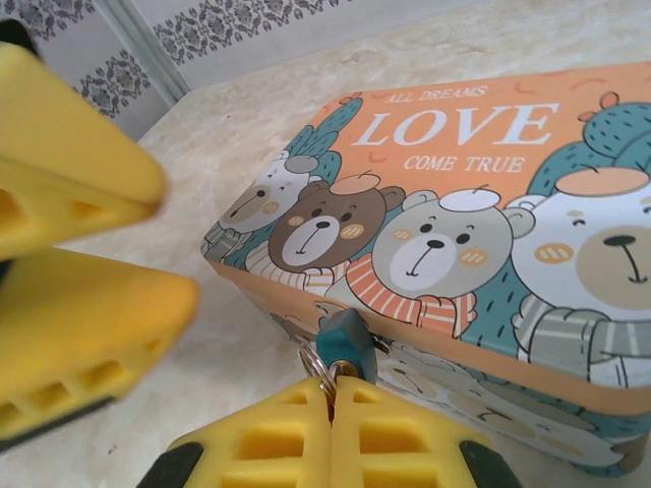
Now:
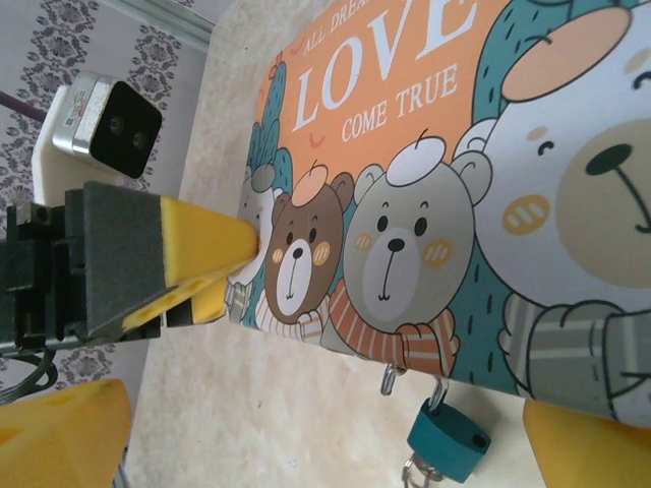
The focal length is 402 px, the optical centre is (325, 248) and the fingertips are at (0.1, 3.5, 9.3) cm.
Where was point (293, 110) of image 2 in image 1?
[358, 131]
